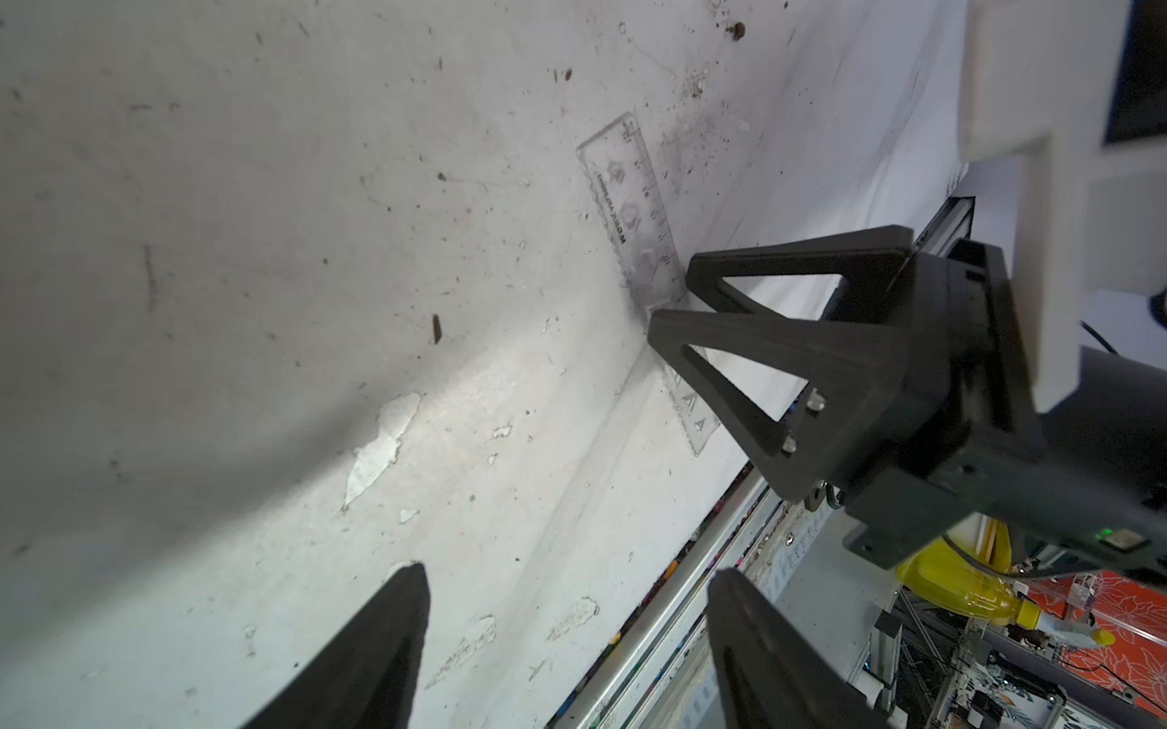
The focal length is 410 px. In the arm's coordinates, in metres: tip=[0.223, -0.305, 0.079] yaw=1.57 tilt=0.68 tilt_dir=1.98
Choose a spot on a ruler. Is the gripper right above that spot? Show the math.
Ruler: at (613, 155)
Where the gripper would land: (468, 480)
Error right in the image ≈ 0.061 m
Error up in the image ≈ 0.106 m
Image right, in the arm's axes = (cos(yaw), sin(yaw)) = (cos(1.57), sin(1.57)) = (0.001, 1.000)
Image up, in the arm's axes = (-sin(yaw), cos(yaw)) = (-1.000, 0.001)
Move = error right × image right + error up × image up = 0.061 × (0.001, 1.000) + 0.106 × (-1.000, 0.001) = (-0.106, 0.061) m
Goal = tip + move = (0.223, -0.305) + (-0.106, 0.061) = (0.117, -0.244) m
Distance to move = √((-0.106)² + 0.061²) = 0.122 m
Lined up (within 0.02 m)? 0.122 ≥ 0.02, so no
